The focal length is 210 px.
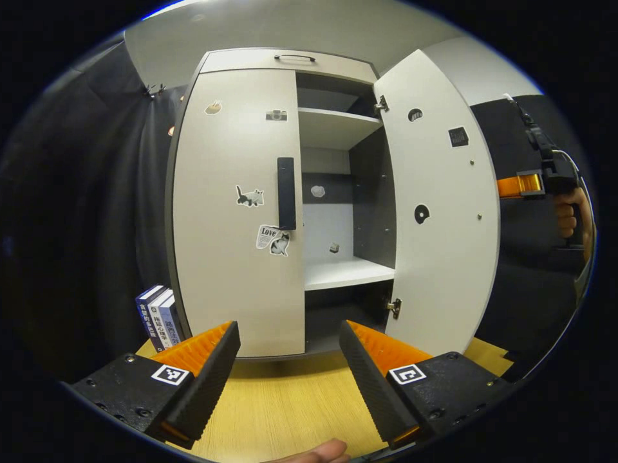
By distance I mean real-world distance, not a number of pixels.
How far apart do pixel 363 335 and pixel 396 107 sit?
0.51 meters

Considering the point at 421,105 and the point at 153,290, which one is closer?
the point at 421,105

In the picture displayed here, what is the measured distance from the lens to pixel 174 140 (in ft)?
1.00

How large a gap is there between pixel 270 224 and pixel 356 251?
0.43 meters

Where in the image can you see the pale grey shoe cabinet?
(290, 64)

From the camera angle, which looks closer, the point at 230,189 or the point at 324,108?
the point at 230,189

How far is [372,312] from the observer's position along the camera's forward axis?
59.6 centimetres

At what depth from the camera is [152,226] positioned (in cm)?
64.2

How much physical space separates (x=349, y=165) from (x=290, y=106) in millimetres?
382

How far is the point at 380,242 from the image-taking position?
1.825ft

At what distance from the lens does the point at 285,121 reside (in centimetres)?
35.5

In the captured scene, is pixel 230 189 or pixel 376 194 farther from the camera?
pixel 376 194

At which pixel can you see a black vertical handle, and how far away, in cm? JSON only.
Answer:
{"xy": [286, 193], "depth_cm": 33.8}

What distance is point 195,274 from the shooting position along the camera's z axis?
1.098 feet

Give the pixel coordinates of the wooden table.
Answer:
(290, 405)

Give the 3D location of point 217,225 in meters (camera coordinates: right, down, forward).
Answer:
(-0.163, -0.013, 0.341)

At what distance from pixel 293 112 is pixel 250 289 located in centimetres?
40.9

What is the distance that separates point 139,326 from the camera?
1.677 feet

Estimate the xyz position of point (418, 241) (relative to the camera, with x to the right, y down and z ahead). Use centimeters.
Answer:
(23.2, 2.2, 39.0)

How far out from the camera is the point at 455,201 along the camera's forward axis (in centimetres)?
28.7
